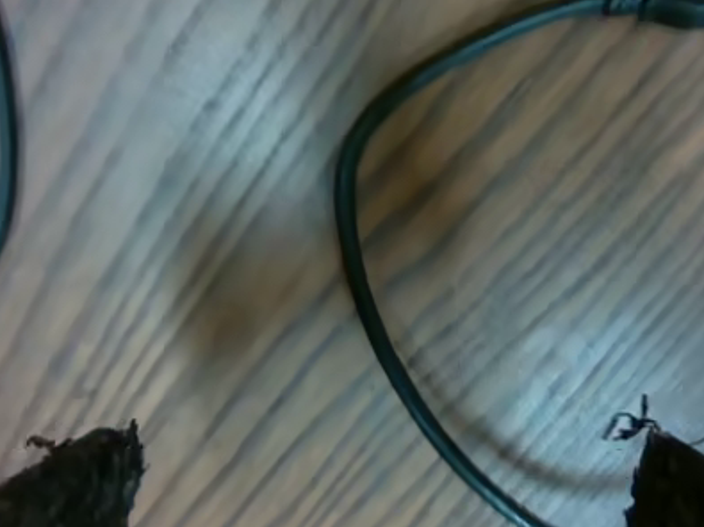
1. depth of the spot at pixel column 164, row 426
Depth: 15.4 cm.
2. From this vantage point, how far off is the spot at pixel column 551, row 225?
13.5 cm from the camera.
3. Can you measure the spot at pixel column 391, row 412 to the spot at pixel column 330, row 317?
About 3.0 cm.
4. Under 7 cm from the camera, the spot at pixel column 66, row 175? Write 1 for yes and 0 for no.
0
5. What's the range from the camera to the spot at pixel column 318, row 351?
I'd estimate 14.7 cm.
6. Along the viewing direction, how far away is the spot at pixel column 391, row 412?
Roughly 15.1 cm.
